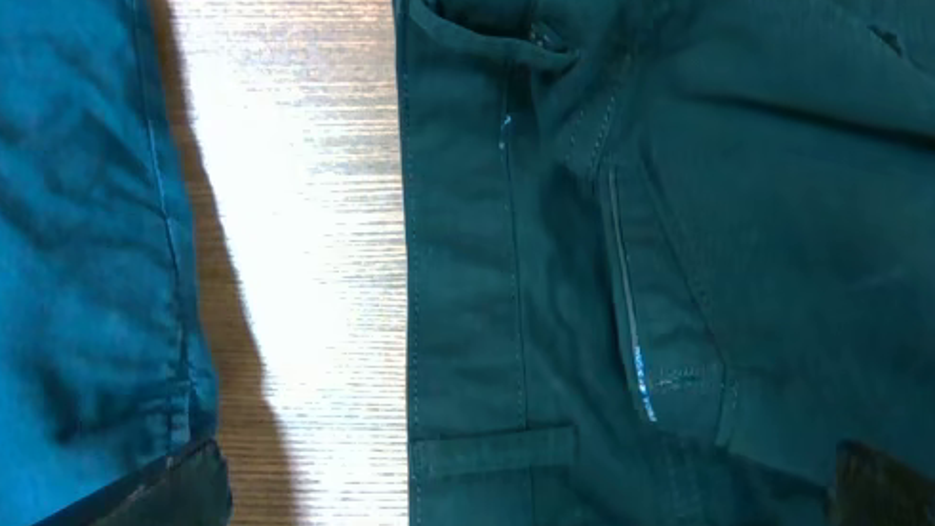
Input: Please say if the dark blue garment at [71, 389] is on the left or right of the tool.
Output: Should be left.
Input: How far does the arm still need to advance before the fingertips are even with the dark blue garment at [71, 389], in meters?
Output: The dark blue garment at [71, 389]: 0.059 meters.
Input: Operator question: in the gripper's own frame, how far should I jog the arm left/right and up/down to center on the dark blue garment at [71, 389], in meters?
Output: Move the gripper 0.122 meters left and 0.033 meters down.
